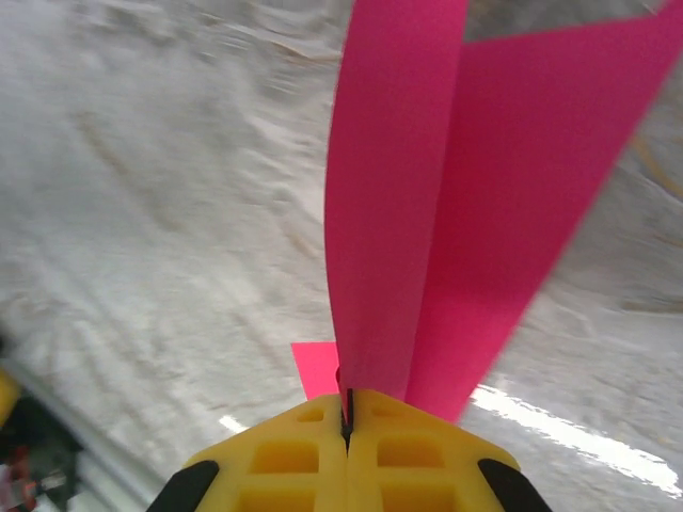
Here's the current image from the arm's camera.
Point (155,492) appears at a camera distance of 10.8 inches.
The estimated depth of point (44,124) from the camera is 11.7 inches.
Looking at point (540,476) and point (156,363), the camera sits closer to point (540,476).
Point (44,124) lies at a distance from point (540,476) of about 14.4 inches.
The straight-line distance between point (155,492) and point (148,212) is 7.3 inches.
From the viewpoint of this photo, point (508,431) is 5.9 inches away.
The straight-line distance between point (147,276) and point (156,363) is 2.1 inches.
